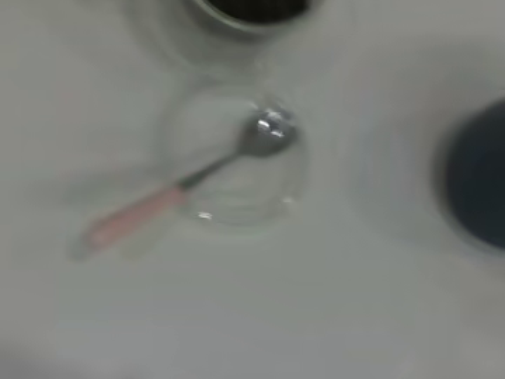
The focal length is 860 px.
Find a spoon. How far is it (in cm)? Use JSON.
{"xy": [271, 131], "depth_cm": 50.2}
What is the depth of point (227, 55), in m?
0.501
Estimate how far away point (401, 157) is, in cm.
52.1
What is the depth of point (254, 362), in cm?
47.4
